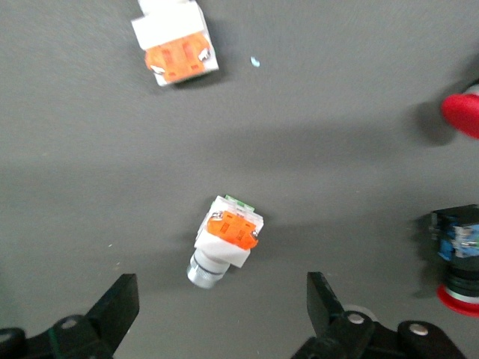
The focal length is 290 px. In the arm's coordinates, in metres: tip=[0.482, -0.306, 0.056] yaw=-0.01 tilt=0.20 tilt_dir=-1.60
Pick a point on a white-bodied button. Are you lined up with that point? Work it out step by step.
White-bodied button: pixel (224, 244)
Where the gripper would land: (226, 257)
Gap right in the picture ≈ -0.001 m
Gap up in the picture ≈ 0.010 m
Picture right, in the arm's axes = (cos(yaw), sin(yaw)) = (cos(-0.01), sin(-0.01)) = (1.000, -0.010)
Picture up, in the arm's axes = (-sin(yaw), cos(yaw)) = (0.010, 1.000)
Move = gap right * picture right + gap up * picture up = -0.001 * (1.000, -0.010) + 0.010 * (0.010, 1.000) = (-0.001, 0.010) m
Goal = tip + move = (0.482, -0.306) + (-0.001, 0.010) = (0.481, -0.296) m
Length of the move = sqrt((-0.001)^2 + 0.010^2) = 0.010 m
Lined up (within 0.02 m)? 0.010 < 0.02, so yes
